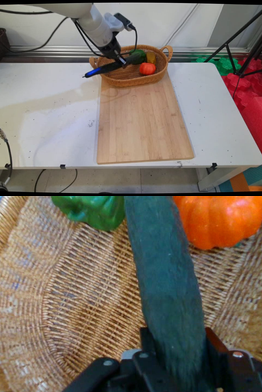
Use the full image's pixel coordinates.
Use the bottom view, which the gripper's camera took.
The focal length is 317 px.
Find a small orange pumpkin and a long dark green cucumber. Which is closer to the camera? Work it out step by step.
Small orange pumpkin: pixel (223, 204), depth: about 26.3 cm
Long dark green cucumber: pixel (168, 285), depth: about 16.2 cm
Compare the depths: 16.2 < 26.3
Closer to the camera: long dark green cucumber
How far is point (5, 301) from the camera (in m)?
0.323
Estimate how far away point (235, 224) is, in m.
0.265
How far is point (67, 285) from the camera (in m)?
0.345
